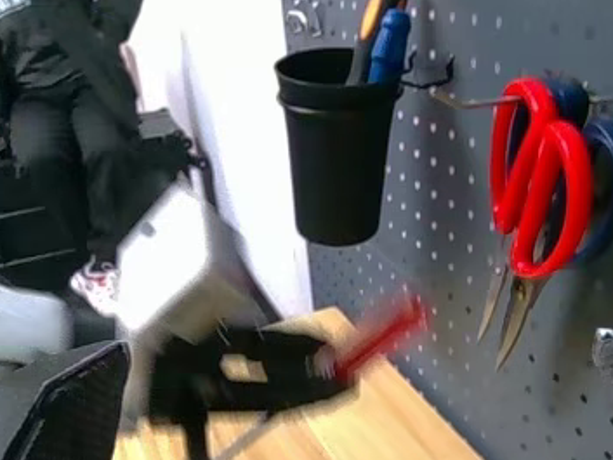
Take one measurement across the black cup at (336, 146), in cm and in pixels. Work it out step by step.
Physical span ≈ 6.6 cm
Opposite edges: (291, 152), (388, 140)
Span in pixels = √((388 − 291)² + (152 − 140)²) = 98 px
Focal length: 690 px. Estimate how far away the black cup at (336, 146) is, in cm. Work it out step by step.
Distance from the camera = focal length × physical span ÷ span in pixels = 690 × 6.6 ÷ 98 = 46.5 cm
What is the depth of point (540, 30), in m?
0.35
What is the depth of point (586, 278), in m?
0.37
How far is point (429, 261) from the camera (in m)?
0.56
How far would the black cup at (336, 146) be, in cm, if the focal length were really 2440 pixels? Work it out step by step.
Distance from the camera = focal length × physical span ÷ span in pixels = 2440 × 6.6 ÷ 98 = 164.3 cm
